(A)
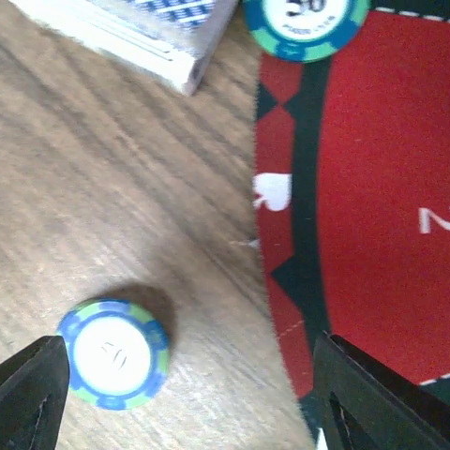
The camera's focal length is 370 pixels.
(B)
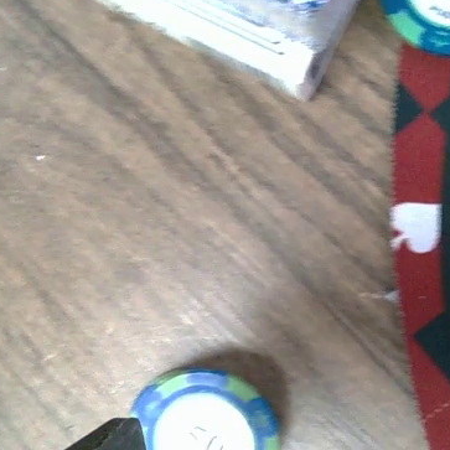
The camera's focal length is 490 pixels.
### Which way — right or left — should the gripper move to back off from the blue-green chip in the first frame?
left

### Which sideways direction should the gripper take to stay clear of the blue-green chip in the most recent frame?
left

